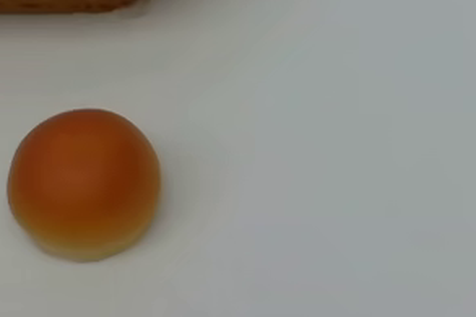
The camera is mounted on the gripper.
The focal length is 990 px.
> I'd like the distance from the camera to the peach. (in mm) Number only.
412
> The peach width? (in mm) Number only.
65
